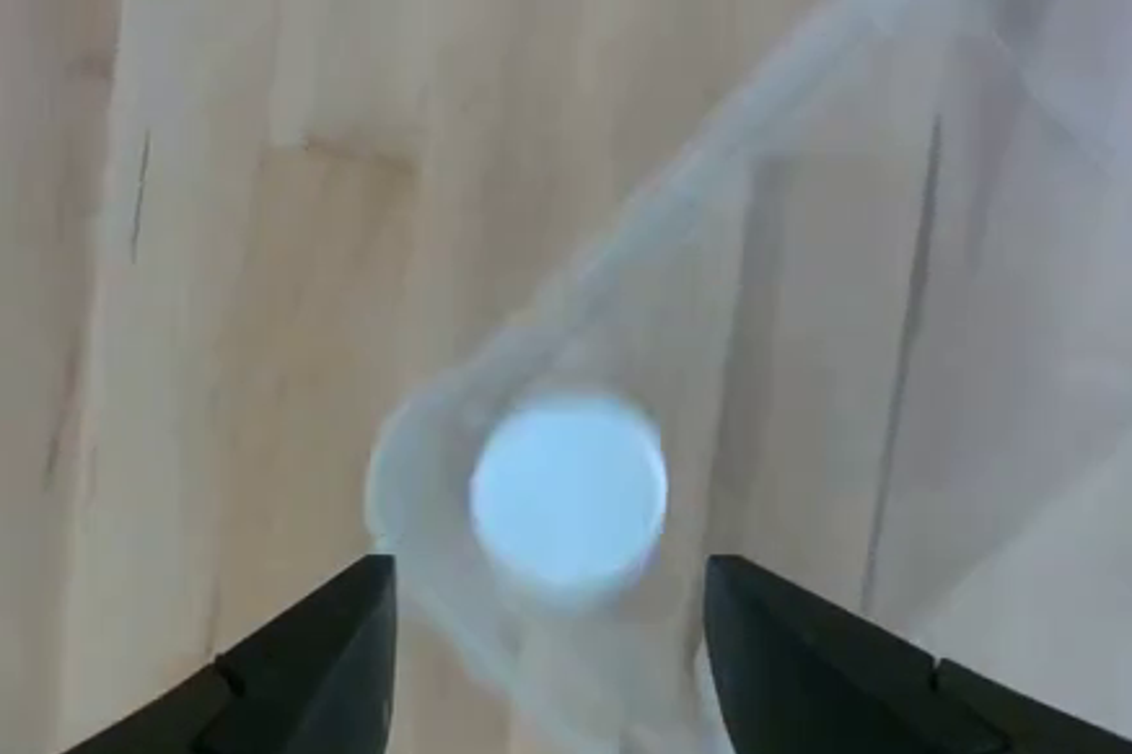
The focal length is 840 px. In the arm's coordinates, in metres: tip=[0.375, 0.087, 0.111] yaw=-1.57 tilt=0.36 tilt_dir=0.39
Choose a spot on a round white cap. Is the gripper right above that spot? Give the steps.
Round white cap: at (573, 470)
Where the gripper would land: (584, 557)
Gap right in the image ≈ -0.002 m
Gap up in the image ≈ 0.016 m
Image right, in the arm's axes = (cos(yaw), sin(yaw)) = (cos(-1.57), sin(-1.57)) = (0.001, -1.000)
Image up, in the arm's axes = (-sin(yaw), cos(yaw)) = (1.000, 0.001)
Move = gap right * image right + gap up * image up = -0.002 * (0.001, -1.000) + 0.016 * (1.000, 0.001) = (0.016, 0.002) m
New position = tip + move = (0.375, 0.087) + (0.016, 0.002) = (0.391, 0.089) m
Distance to move = sqrt(0.016^2 + 0.002^2) = 0.016 m
Lined up (within 0.02 m)? 0.016 < 0.02, so yes
